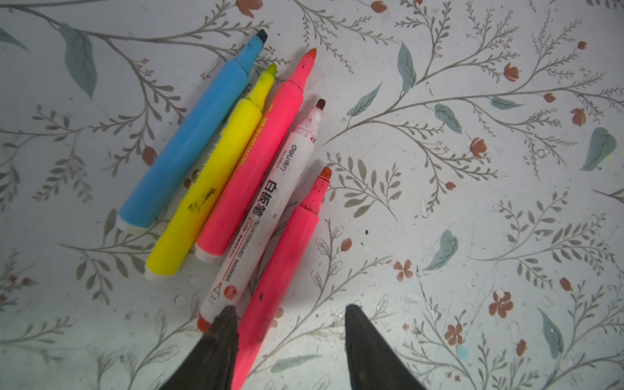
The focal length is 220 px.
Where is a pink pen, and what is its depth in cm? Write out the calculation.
Location: (274, 285)
Opposite edges: (265, 271), (290, 283)
Apparent span = √((290 - 265)² + (283 - 271)²) = 28 px
Real span ≈ 1.5 cm
Depth = focal length × real span / apparent span = 220 × 1.5 / 28 = 11.8 cm
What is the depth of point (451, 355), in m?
0.13
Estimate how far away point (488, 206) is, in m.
0.14
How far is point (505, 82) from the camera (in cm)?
14.3
